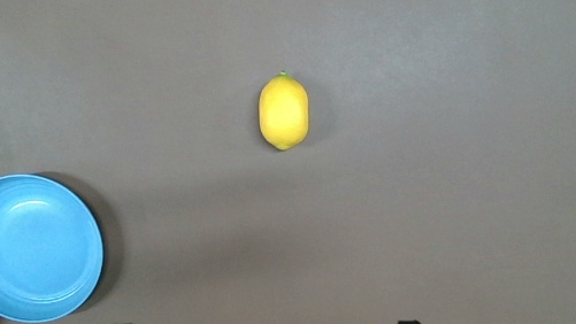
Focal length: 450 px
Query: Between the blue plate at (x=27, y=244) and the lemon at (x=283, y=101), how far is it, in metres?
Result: ~0.389 m
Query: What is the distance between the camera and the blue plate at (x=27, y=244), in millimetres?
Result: ~581 mm
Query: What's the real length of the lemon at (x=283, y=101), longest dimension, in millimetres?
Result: ~94 mm
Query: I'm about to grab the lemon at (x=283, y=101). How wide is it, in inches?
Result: ~2.2 in
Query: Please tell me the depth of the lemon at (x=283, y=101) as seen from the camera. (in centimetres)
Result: ~51.4 cm
